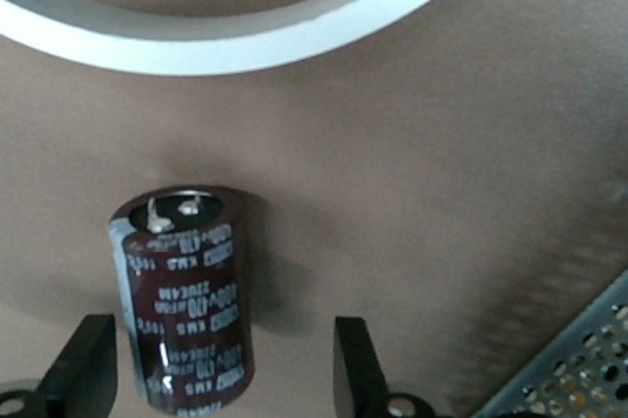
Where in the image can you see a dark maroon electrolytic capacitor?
(186, 301)

